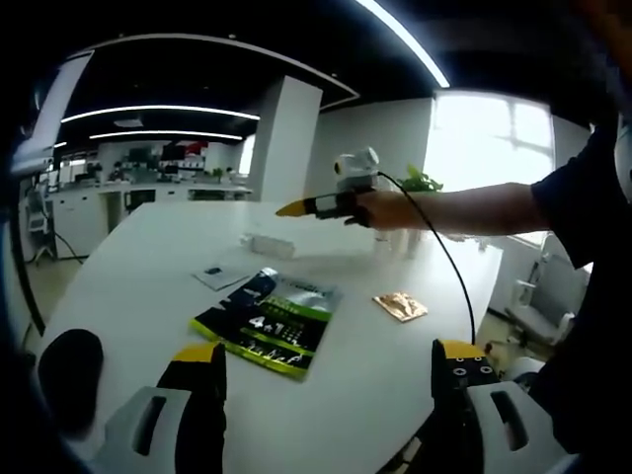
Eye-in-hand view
Prompt: Judging from the image, how far is the point at (429, 131) from the point at (484, 368) in m?
Response: 2.87 meters

Prompt: Compared with the point at (425, 187), is the point at (236, 188) farther from the camera? Return a boolean.
Response: true

Prompt: Estimate the real-world distance between the point at (425, 187) and the point at (375, 161). Answer in m.
Response: 0.84 meters

